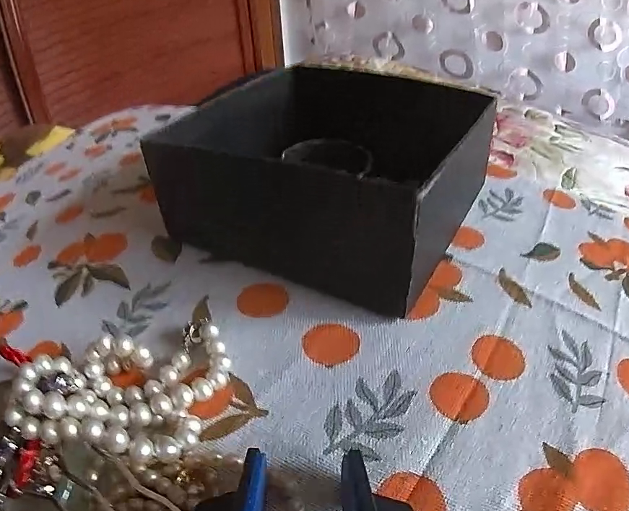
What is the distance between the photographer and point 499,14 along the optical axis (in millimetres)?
1599

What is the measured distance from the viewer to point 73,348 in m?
0.165

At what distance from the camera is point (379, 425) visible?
131 mm

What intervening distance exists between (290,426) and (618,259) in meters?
0.186

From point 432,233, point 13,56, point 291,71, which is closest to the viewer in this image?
point 432,233

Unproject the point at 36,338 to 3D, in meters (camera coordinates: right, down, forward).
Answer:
(-0.126, 0.031, 0.172)

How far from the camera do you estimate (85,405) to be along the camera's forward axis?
11.7 centimetres

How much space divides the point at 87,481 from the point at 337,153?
214 mm

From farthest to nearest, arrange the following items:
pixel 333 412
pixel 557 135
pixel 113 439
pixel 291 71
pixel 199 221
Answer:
pixel 557 135, pixel 291 71, pixel 199 221, pixel 333 412, pixel 113 439

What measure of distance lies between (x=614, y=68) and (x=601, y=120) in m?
0.253

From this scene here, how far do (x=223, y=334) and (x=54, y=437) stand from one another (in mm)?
75

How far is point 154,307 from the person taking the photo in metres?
0.180

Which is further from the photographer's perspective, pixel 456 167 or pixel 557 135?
pixel 557 135

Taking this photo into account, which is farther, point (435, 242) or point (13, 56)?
point (13, 56)

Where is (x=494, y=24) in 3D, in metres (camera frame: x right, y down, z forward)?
(0.758, -1.043, 1.638)

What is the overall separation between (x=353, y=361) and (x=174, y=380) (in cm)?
6.3

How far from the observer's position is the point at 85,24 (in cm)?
78.0

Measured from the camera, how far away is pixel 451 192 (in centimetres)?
16.8

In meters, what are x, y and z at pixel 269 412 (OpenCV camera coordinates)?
(-0.015, 0.051, 0.137)

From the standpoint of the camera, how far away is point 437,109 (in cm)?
22.7

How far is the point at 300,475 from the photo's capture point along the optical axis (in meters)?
0.119

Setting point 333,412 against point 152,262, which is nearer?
point 333,412

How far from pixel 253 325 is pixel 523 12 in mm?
1970
